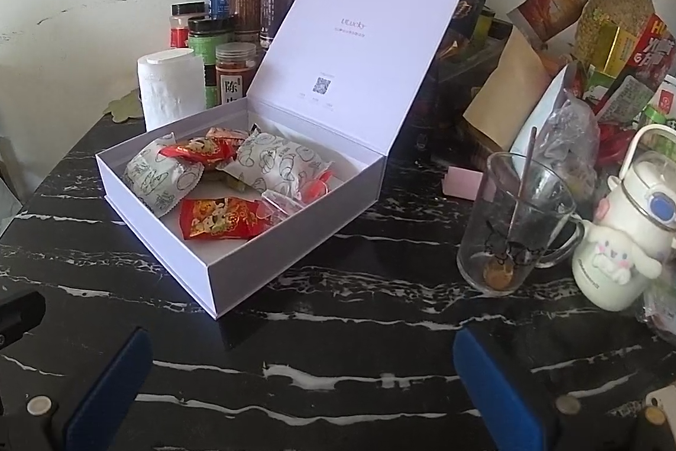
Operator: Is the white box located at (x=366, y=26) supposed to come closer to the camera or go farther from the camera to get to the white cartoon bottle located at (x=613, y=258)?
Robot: closer
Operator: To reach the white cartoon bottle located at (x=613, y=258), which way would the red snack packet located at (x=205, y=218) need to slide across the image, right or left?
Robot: right
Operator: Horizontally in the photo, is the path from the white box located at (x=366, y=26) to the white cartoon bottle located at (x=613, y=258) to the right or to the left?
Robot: right
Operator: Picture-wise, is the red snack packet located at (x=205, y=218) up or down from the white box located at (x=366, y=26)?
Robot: down
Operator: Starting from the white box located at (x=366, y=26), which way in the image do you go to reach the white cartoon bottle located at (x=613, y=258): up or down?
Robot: down
